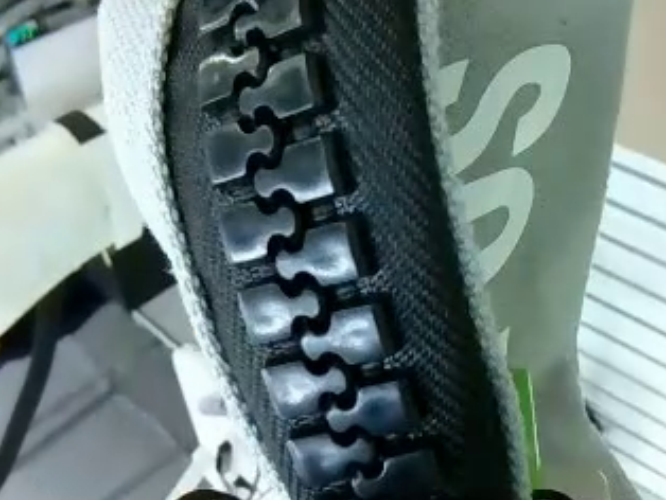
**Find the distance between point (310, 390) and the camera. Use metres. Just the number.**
0.084

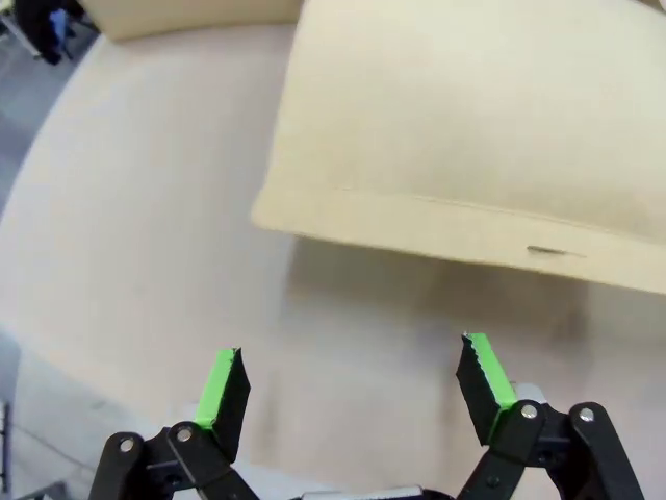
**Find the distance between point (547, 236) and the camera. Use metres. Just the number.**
0.118

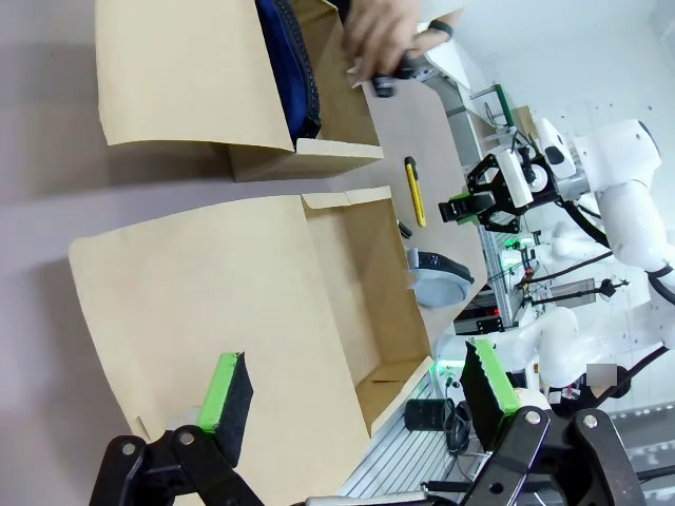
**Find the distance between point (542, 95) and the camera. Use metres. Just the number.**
2.727

